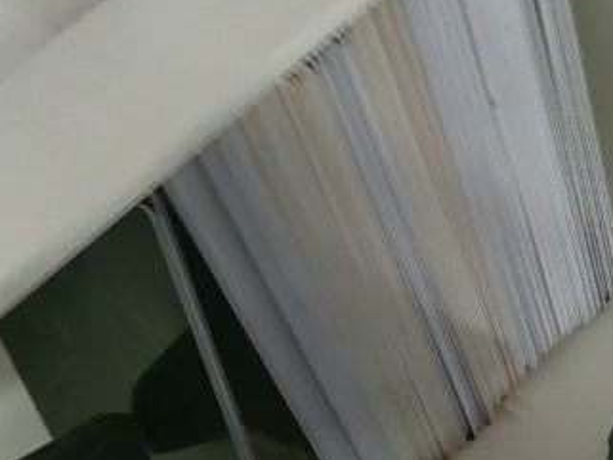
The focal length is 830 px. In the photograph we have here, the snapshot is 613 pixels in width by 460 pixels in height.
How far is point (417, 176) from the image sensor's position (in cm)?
13.7

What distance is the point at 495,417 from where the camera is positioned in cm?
16.1

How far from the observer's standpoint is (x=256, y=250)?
128mm

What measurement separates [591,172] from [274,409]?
73 mm

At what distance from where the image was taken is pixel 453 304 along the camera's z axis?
14.9 cm

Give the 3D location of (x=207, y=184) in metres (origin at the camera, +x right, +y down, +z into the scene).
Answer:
(-0.013, -0.006, 0.120)

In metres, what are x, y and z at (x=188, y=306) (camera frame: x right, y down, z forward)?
(-0.017, 0.012, 0.126)

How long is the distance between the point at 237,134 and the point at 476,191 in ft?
0.151

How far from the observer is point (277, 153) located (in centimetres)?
12.4

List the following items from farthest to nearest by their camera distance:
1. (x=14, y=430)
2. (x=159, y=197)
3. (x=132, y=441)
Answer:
(x=14, y=430)
(x=132, y=441)
(x=159, y=197)

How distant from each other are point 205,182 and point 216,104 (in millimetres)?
15

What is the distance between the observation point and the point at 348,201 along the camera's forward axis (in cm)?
13.2

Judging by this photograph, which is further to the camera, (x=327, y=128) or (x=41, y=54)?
(x=41, y=54)

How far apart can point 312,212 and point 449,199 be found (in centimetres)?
2.6

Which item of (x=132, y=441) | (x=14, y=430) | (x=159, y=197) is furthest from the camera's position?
(x=14, y=430)

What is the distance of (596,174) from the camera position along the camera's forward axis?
0.154 meters

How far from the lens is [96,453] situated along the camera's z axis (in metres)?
0.127

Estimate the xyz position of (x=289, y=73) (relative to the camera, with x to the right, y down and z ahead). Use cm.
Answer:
(-0.2, -2.2, 12.2)

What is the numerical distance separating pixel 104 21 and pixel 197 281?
0.054 m

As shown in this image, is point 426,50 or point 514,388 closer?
point 426,50

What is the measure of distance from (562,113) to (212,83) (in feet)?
0.218

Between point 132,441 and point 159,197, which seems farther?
point 132,441

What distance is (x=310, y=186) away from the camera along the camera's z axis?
12.8 centimetres
